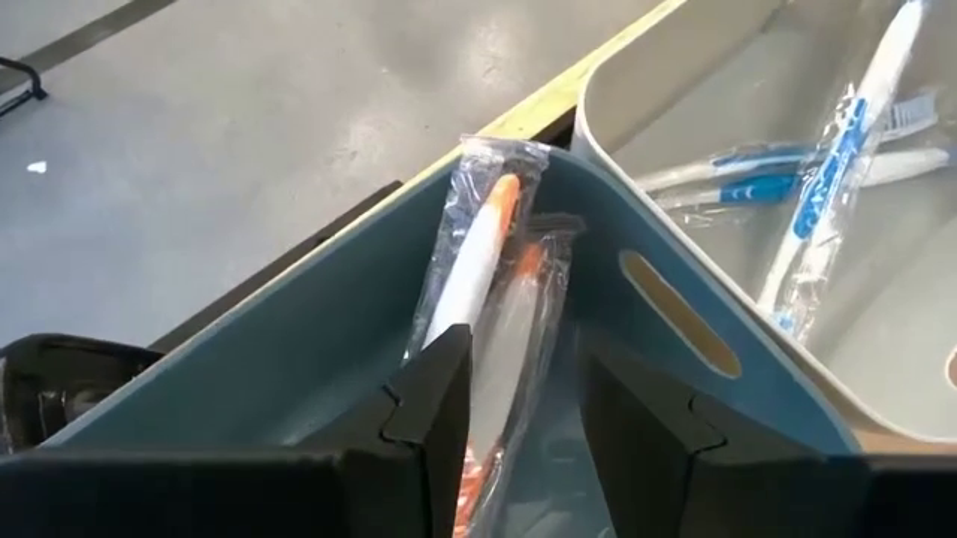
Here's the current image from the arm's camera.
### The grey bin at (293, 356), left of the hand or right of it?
left

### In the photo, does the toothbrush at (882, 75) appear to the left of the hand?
no

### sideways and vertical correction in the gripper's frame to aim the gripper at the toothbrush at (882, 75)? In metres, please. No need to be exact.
right: 0.16 metres; up: 0.06 metres

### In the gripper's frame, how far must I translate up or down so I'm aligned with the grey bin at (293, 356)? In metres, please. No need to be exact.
down: 0.02 metres

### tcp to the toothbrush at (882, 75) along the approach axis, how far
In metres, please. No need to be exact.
approx. 0.12 metres

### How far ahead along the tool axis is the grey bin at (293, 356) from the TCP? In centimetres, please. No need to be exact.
approx. 4 centimetres

